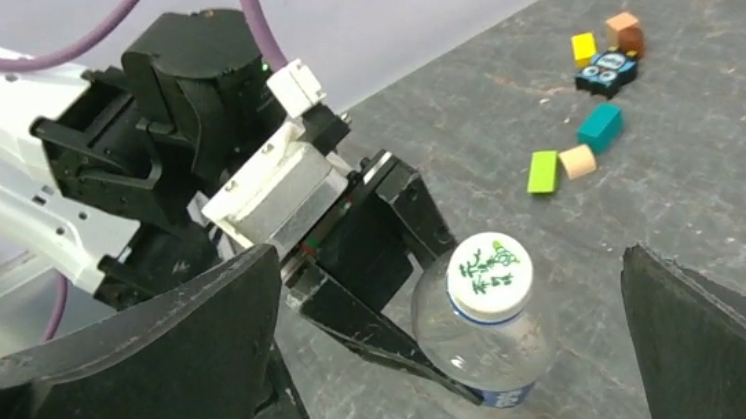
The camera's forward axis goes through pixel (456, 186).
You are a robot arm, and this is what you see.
What is the vector from the point where the gripper's fingertips close together to the bottle? Camera axes: x right, y down, z forward. Unit: cm.
=> 1.0, 2.7, 5.2
